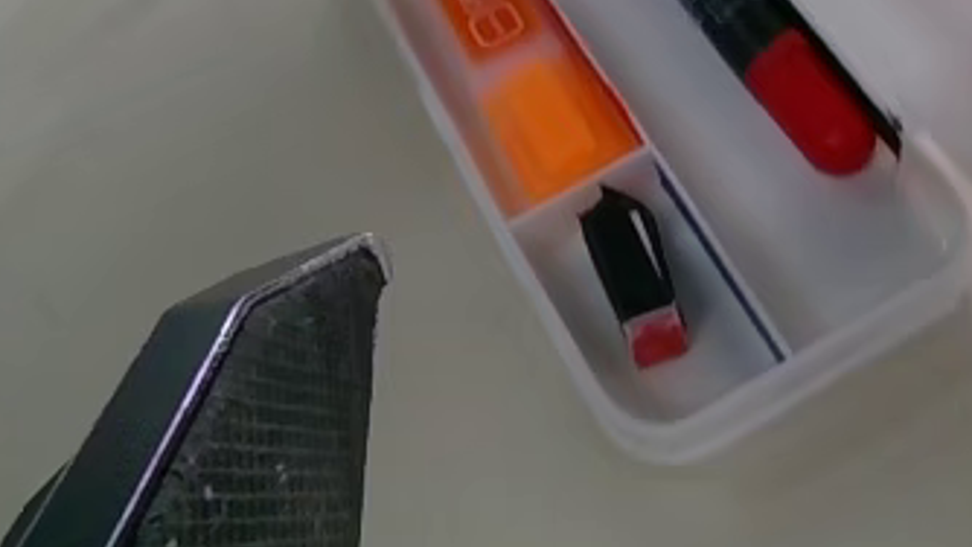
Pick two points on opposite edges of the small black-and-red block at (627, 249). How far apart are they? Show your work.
Actual span ≈ 4.0 cm
Endpoints: (602, 186), (671, 359)
Span in the image = √((671 − 602)² + (359 − 186)²) = 186 px
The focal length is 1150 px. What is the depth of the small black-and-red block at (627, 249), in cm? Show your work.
Distance = focal length × actual span / span in the image = 1150 × 4.0 / 186 = 24.7 cm
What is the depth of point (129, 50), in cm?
30.8
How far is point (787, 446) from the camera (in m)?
0.233
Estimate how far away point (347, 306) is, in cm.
9.5
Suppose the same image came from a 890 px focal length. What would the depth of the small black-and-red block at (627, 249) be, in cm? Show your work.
Distance = focal length × actual span / span in the image = 890 × 4.0 / 186 = 19.1 cm
